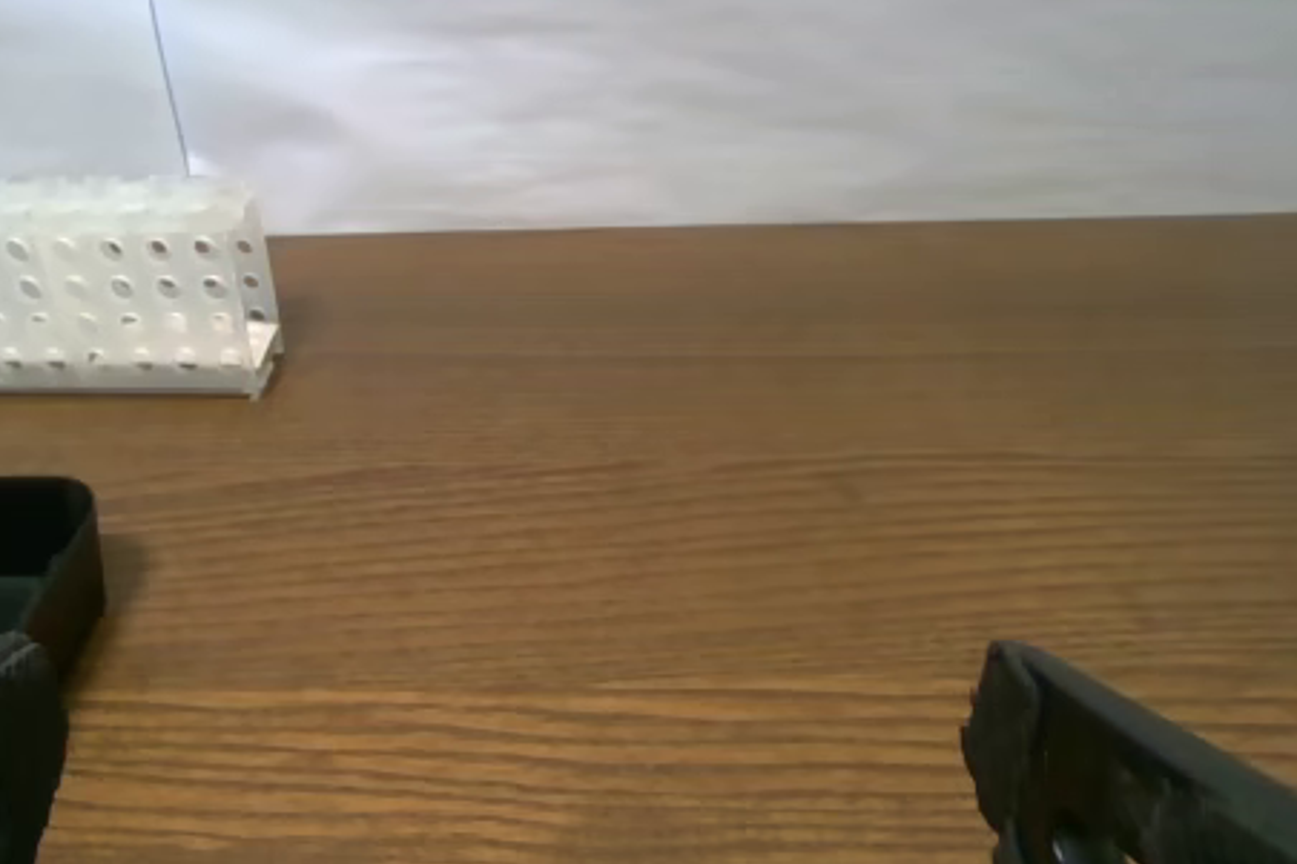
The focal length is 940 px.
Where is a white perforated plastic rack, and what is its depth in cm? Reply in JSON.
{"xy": [61, 285], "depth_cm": 44.3}
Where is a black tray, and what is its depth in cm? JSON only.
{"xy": [4, 529], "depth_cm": 33.9}
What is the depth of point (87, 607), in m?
0.328
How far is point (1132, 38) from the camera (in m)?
0.547
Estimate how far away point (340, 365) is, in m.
0.484
